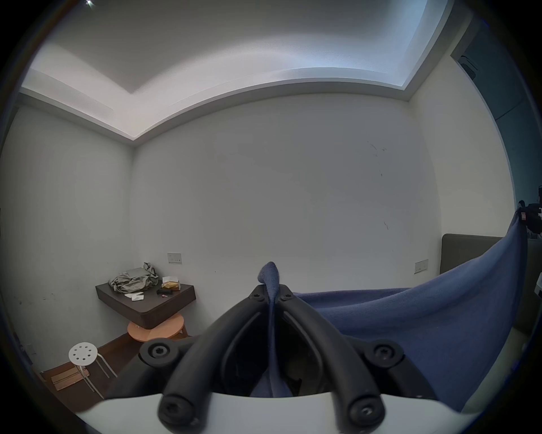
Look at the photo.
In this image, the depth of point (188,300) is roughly 1.15 m.
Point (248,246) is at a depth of 1.18 m.
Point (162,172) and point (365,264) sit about 2.01 m from each other.
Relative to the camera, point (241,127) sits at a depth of 1.22 m.
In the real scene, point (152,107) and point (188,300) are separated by 2.21 m, point to point.
